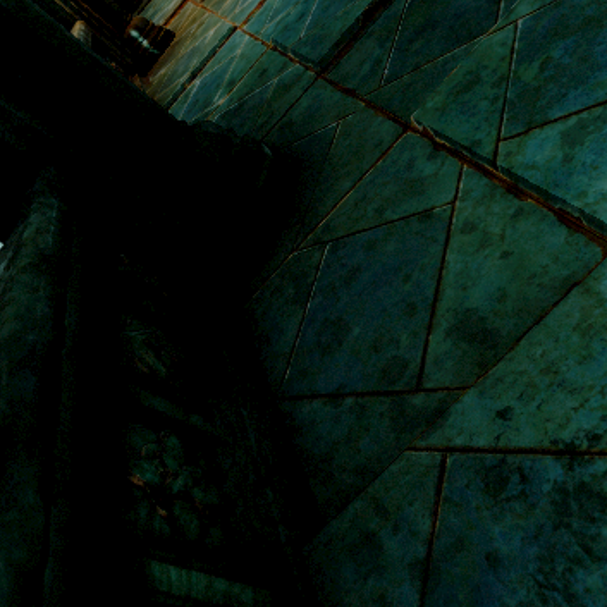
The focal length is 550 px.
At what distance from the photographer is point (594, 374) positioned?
3.37 ft

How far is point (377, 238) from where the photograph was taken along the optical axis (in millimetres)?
1689

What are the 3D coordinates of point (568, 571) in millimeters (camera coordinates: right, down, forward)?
(418, 414, 928)

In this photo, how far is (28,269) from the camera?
3.97ft

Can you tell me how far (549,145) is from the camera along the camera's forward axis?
4.39 feet

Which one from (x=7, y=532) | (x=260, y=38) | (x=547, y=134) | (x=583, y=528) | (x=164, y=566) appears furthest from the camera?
(x=260, y=38)

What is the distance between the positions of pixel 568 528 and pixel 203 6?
5.65 m

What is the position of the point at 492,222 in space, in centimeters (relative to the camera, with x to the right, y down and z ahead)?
(49, -22, 140)

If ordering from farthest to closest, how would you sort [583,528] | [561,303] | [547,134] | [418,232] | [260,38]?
[260,38]
[418,232]
[547,134]
[561,303]
[583,528]

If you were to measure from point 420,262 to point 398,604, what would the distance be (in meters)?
0.80

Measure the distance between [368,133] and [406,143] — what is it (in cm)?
24

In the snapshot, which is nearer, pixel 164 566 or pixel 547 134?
pixel 164 566

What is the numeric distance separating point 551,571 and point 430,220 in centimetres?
91

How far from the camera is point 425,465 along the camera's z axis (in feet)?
3.88

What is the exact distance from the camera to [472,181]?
152 centimetres

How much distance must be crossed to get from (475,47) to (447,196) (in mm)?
589

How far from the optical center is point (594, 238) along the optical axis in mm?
1188

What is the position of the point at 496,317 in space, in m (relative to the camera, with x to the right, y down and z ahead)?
(0.44, 0.02, 1.27)

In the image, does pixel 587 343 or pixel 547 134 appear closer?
pixel 587 343

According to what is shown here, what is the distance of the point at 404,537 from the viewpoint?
1.15 meters

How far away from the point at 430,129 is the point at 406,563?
4.02ft

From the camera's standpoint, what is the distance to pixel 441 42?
2.01m
